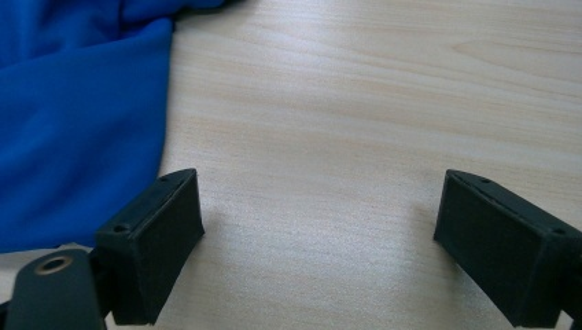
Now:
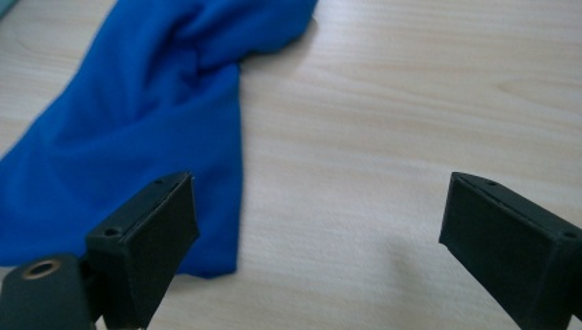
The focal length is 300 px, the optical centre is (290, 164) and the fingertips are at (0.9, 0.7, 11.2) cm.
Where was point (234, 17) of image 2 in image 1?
out of view
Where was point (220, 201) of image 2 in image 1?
[129, 159]
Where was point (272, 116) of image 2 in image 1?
[205, 74]
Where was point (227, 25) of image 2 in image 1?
out of view
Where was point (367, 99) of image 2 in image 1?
[313, 58]
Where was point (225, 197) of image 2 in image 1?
[136, 155]
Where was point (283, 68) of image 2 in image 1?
[223, 26]
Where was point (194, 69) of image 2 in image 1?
[115, 16]
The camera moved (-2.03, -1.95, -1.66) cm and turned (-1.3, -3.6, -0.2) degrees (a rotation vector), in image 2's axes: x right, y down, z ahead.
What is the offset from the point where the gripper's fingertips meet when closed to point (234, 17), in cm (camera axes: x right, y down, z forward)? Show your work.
Same point in image 1: out of view, so can't triangulate
Depth by eye ≈ 15.2 cm
Right of the camera = (x - centre x) × depth / focal length = (234 - 290) × 15.2 / 300 = -2.8 cm
Down from the camera = (y - centre y) × depth / focal length = (17 - 164) × 15.2 / 300 = -7.4 cm
From the fingertips = (right, down, depth) - fingertips = (-2.8, -7.4, 15.2) - (0.9, 0.7, 11.2) = (-3.7, -8.1, 4.0) cm
Would closing now pinch that exact spot? no
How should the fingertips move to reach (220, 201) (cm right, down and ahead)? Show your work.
Same point in image 1: (129, 159)
Lens distortion: small
Corrected for the turn = (129, 159) rotated by (1.3, 3.6, 0.2) degrees = (152, 152)
Parallax in x = 152 - 220 = -68 px
Pixels from centre = 152 - 290 = -138 px
Depth = (focal length × move right - pixels from centre × move ahead) / parallax = (300 × (-2.03) - (-138) × (-1.66)) / (-68) = (-609 - 229.08) / (-68) = -838.08 / (-68) = 12.3 cm
Right of the camera = (x - centre x) × depth / focal length = (220 - 290) × 12.3 / 300 = -2.9 cm
Down from the camera = (y - centre y) × depth / focal length = (201 - 164) × 12.3 / 300 = 1.5 cm
From the fingertips = (right, down, depth) - fingertips = (-2.9, 1.5, 12.3) - (0.9, 0.7, 11.2) = (-3.8, 0.8, 1.1) cm
Would closing now pinch that exact spot? maybe
